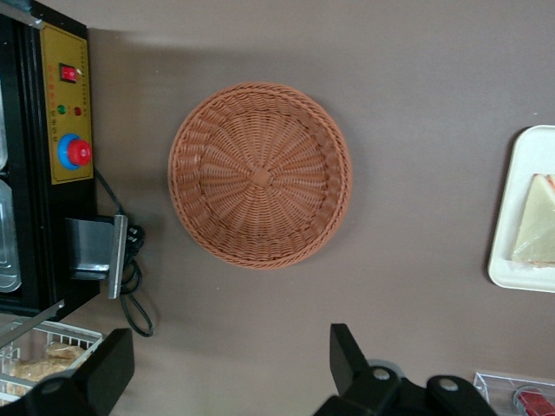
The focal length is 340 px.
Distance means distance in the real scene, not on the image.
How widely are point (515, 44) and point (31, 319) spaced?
82.2cm

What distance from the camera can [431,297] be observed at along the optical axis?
0.589 m

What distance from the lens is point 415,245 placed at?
1.881ft

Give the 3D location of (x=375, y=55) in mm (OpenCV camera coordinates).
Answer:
(147, -243, 519)

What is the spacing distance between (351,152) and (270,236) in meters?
0.196

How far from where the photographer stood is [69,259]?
57.2cm

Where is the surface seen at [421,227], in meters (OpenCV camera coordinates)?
(0.239, 0.025, 0.566)

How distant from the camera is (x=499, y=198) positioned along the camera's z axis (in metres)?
0.540

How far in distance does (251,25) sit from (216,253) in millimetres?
373

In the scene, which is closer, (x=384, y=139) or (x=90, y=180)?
(x=384, y=139)

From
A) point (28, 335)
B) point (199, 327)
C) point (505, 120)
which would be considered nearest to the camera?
point (505, 120)

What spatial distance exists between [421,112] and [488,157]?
0.423 ft

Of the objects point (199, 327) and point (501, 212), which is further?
point (199, 327)

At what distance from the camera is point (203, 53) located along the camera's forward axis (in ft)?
1.804

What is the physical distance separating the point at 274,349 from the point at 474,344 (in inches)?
14.33

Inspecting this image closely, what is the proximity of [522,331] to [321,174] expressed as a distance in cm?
44.5

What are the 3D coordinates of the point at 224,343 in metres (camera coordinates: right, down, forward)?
(-0.110, 0.259, 0.662)

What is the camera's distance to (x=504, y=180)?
533 millimetres

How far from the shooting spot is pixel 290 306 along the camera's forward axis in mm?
626

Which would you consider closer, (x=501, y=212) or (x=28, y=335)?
(x=501, y=212)

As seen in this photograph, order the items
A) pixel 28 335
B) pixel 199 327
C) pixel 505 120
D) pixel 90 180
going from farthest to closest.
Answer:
pixel 28 335 > pixel 199 327 > pixel 90 180 > pixel 505 120

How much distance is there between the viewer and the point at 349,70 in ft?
1.731

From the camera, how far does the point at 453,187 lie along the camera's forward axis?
0.545 m
